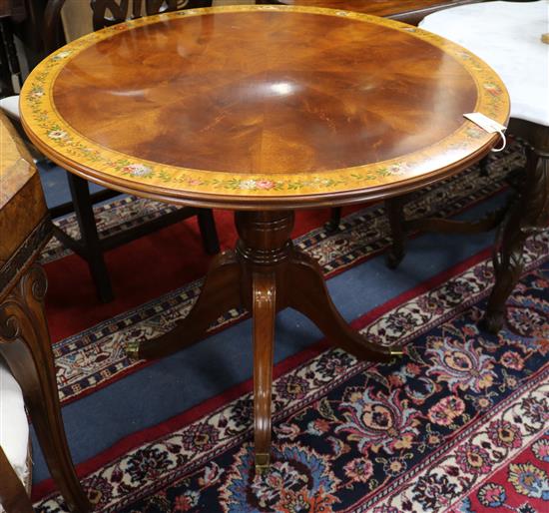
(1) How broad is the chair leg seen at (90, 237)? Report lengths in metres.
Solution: 0.05
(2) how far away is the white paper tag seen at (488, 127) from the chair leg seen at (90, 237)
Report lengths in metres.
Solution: 1.12
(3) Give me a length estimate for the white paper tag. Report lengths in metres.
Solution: 0.09
